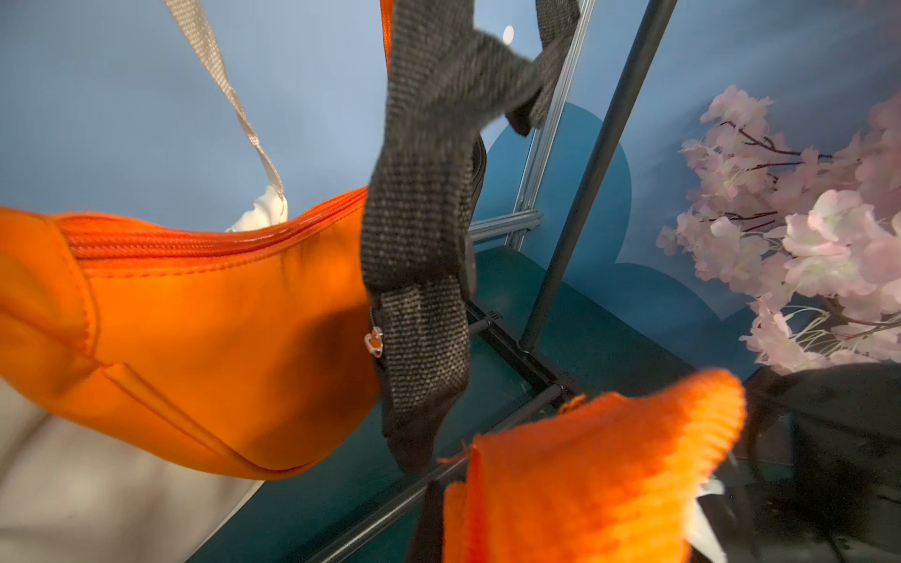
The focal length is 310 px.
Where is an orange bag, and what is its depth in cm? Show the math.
Location: (186, 341)
Edges: (181, 231), (194, 468)
Size in pixels = √((194 - 181)² + (468 - 231)²) = 237 px
Physical size ≈ 8.8 cm
Depth = focal length · physical size / size in pixels = 310 · 8.8 / 237 = 11.5 cm
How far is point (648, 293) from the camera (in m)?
0.650
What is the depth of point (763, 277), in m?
0.291
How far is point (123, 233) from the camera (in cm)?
9.6
